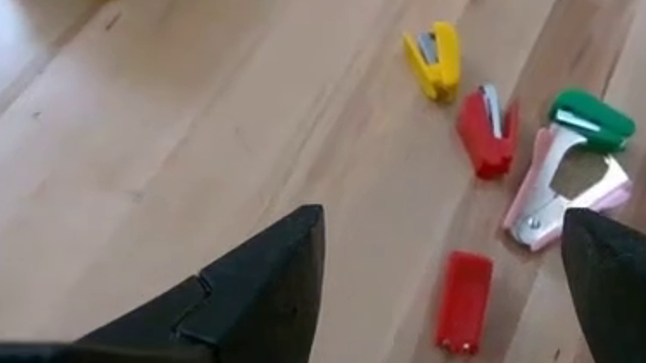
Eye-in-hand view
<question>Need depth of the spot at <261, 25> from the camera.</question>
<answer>Depth: 30.6 centimetres.</answer>
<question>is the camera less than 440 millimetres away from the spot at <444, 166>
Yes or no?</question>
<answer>Yes</answer>
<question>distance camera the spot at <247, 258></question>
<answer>Depth: 8.4 centimetres.</answer>
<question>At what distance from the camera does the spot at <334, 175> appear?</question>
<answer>That's 26.6 centimetres.</answer>
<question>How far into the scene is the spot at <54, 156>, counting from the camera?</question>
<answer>About 28.4 centimetres from the camera.</answer>
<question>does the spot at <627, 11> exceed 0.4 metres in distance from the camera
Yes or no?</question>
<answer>No</answer>
